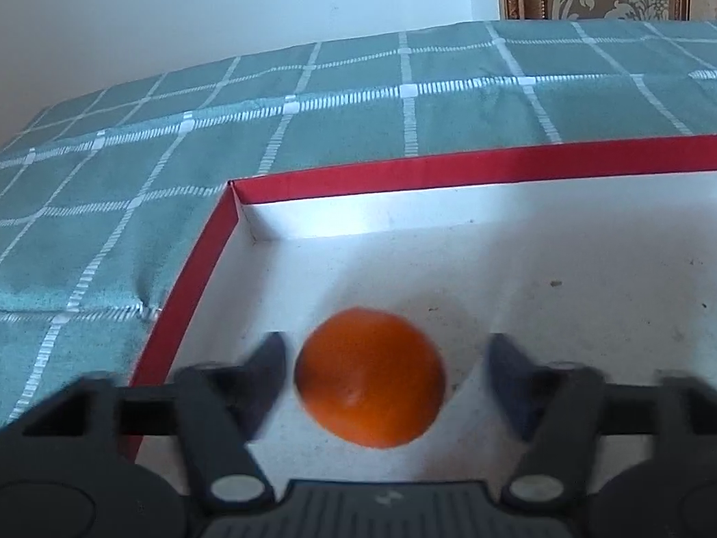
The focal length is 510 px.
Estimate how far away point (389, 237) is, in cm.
22.8
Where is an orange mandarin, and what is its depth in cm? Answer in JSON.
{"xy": [371, 388], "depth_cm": 11.9}
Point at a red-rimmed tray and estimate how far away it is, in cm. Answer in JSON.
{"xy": [471, 172], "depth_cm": 22.1}
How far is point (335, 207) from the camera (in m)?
0.230
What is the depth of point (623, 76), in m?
0.354
